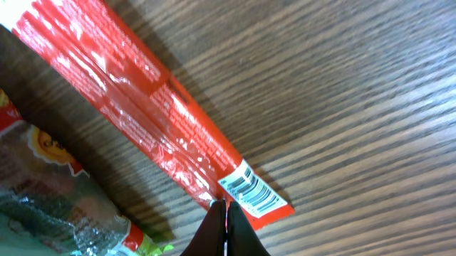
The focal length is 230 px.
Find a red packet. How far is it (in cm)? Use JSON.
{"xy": [73, 30], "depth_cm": 6.9}
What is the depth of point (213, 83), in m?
0.09
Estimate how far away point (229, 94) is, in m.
0.09
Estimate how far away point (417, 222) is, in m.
0.11
